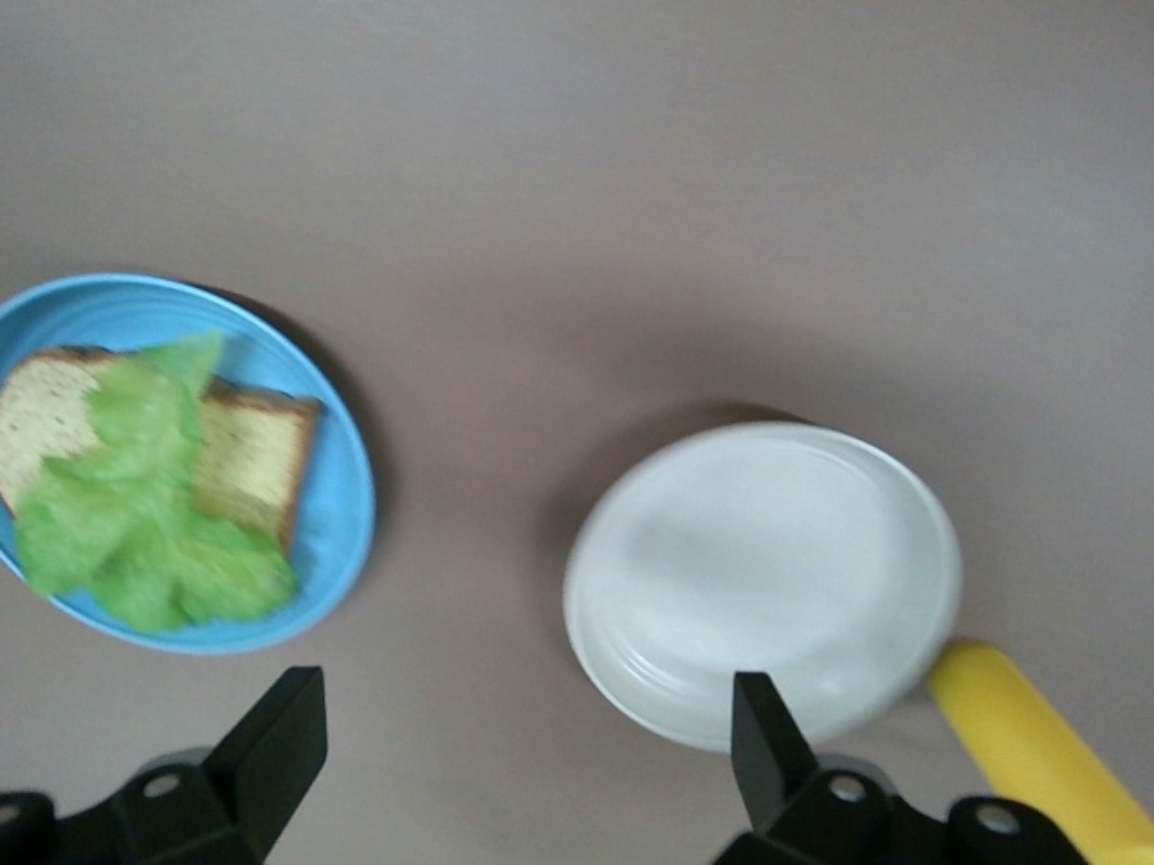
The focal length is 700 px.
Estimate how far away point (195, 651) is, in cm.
36.4
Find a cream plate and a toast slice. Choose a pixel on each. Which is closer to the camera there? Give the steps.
Cream plate: pixel (769, 577), depth ≈ 37.6 cm
Toast slice: pixel (265, 462), depth ≈ 33.1 cm
Comparison: 33.1 < 37.6
Closer to the camera: toast slice
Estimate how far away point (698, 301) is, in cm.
32.6
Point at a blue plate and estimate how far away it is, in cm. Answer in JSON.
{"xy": [347, 483], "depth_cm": 34.3}
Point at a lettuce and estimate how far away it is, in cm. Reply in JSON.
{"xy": [130, 516], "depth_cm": 31.9}
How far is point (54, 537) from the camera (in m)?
0.313
